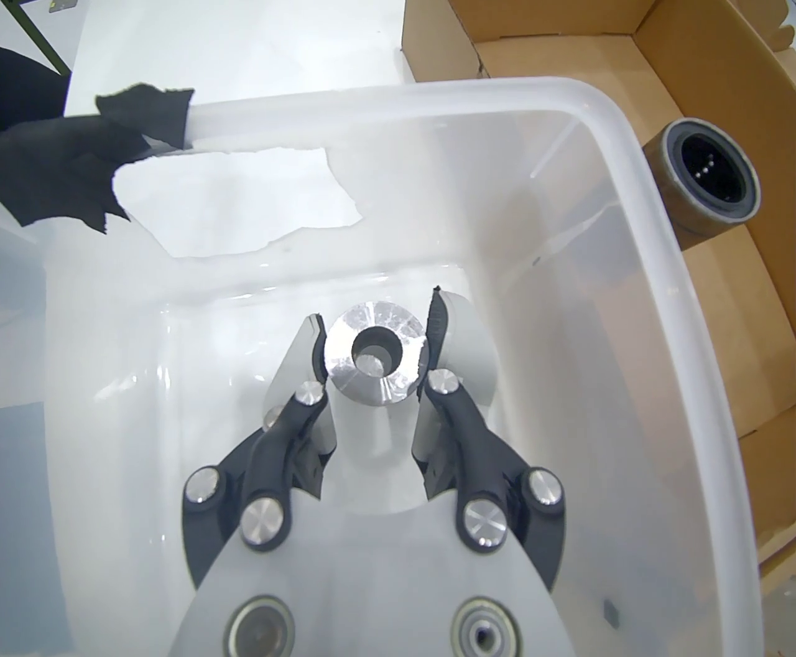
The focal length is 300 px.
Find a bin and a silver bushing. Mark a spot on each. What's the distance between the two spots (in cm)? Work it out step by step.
Bin: at (653, 206), depth ≈ 7.1 cm
Silver bushing: at (372, 389), depth ≈ 10.2 cm
Offset across the image ≈ 9.1 cm
Depth offset = 10.2 - 7.1 = 3.1 cm
Straight-line distance = sqrt(offset across the image^2 + depth offset^2) = sqrt(9.1^2 + 3.1^2) = 9.6 cm
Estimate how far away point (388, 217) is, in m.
0.12
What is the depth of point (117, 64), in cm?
20.0
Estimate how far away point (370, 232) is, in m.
0.13
